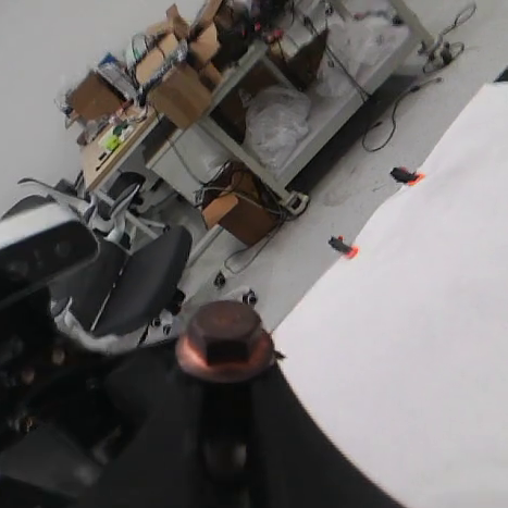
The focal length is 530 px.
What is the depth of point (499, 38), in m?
2.40
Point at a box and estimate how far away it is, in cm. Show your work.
Position in the image: (94, 100)
Opposite edges: (79, 115), (108, 86)
Span in pixels = √((108 − 79)² + (115 − 86)²) = 41 px
Actual span ≈ 27.6 cm
Depth = focal length × actual span ÷ span in pixels = 530 × 27.6 ÷ 41 = 356.8 cm
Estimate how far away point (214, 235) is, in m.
3.38
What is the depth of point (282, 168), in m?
2.81
